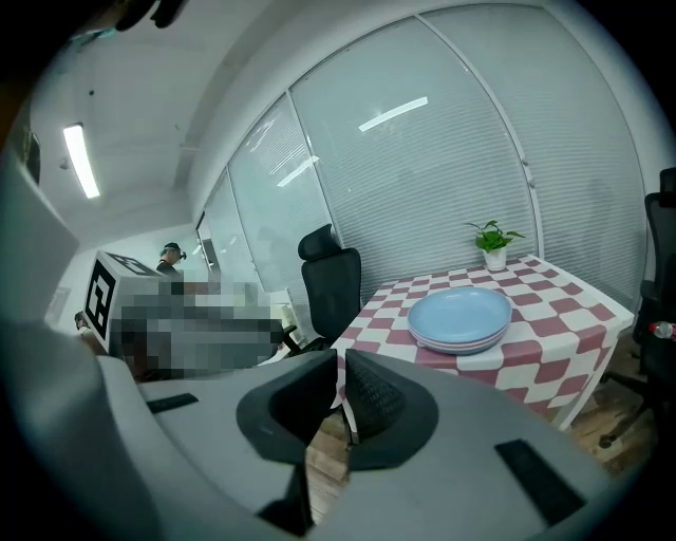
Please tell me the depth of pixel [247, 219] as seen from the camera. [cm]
148.0cm.
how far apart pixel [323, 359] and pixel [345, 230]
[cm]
It comes to 95.9cm.
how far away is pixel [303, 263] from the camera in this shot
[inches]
44.9in from the camera.
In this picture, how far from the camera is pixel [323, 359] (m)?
Roughly 0.093m.
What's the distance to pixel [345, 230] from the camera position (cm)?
Looks like 99.8cm.
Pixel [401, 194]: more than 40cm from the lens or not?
Yes.
